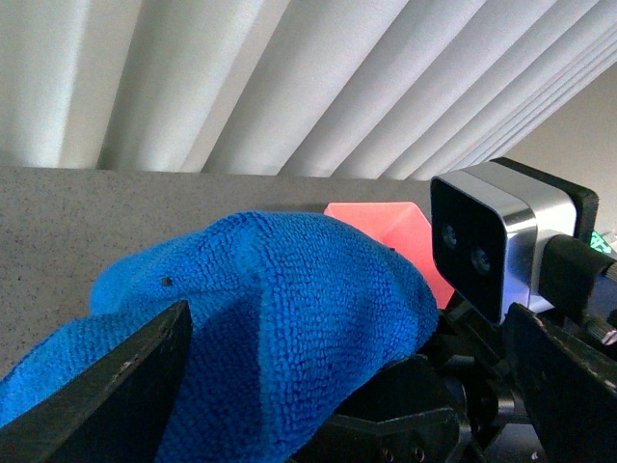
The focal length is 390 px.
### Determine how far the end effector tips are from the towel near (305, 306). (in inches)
roughly 0.4 in

